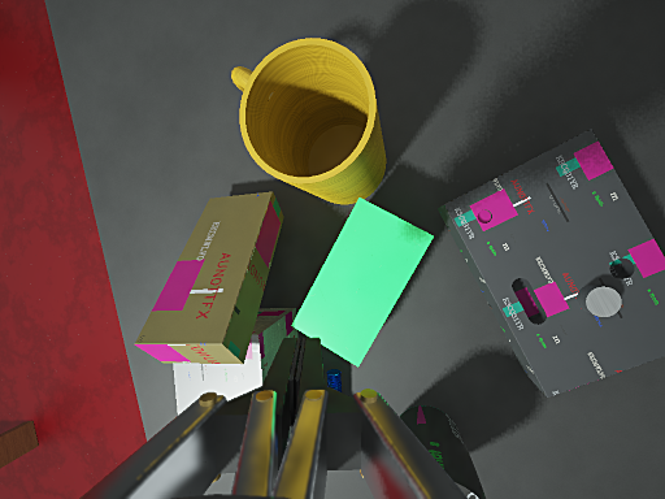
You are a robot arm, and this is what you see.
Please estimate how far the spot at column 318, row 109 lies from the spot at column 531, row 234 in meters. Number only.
0.163
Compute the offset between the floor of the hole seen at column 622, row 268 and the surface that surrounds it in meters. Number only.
0.011
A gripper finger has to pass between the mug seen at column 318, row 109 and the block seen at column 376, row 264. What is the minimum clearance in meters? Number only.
0.004
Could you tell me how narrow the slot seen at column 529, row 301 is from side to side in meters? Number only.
0.011
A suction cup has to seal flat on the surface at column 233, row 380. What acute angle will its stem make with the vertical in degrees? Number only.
0
